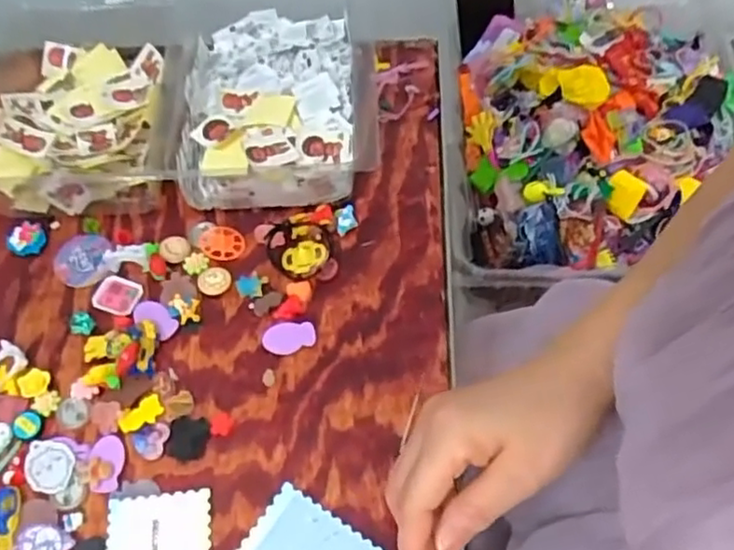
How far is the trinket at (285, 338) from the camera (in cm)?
46.6
